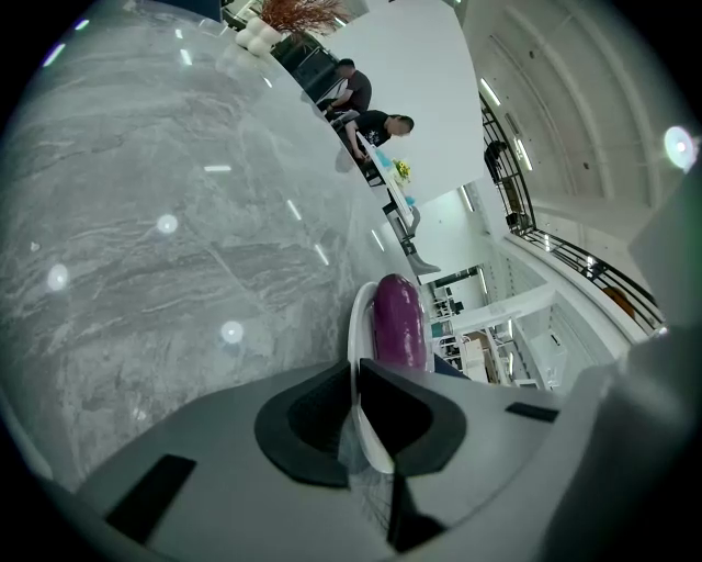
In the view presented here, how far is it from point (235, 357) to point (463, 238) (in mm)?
5948

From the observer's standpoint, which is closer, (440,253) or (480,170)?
(480,170)

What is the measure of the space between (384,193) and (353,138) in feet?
5.195

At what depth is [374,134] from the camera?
4.329 feet

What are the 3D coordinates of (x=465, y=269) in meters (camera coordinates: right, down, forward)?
(3.910, -0.372, 5.146)

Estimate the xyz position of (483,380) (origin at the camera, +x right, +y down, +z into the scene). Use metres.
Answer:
(1.503, 1.166, 1.457)

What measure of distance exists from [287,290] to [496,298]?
22.428ft

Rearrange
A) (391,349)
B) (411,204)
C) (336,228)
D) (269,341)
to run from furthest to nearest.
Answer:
(411,204) → (336,228) → (391,349) → (269,341)

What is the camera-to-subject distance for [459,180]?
2237 millimetres

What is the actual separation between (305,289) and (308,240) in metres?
0.049

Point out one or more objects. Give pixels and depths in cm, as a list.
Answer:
- eggplant (399,319): 15.1 cm

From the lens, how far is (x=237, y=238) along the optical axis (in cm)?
9.0

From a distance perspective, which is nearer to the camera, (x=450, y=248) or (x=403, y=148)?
(x=403, y=148)

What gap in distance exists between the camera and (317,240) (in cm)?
15.8

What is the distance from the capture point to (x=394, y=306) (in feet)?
0.511

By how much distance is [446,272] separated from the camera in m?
5.360

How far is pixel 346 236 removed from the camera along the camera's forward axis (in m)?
0.212

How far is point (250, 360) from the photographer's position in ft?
0.241
